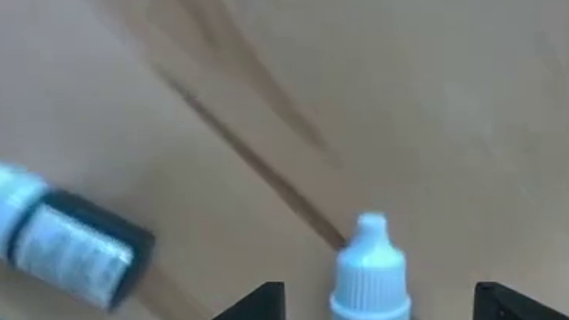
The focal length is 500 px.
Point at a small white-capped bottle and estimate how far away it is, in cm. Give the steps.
Position in the image: (61, 239)
Edge pixels: (1, 258), (40, 178)
Span in pixels = √((40 − 1)² + (258 − 178)²) = 89 px
Actual span ≈ 1.9 cm
Depth = focal length × actual span ÷ span in pixels = 500 × 1.9 ÷ 89 = 10.7 cm
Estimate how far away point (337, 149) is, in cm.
11.0
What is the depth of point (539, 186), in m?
0.113
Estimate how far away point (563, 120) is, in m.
0.109
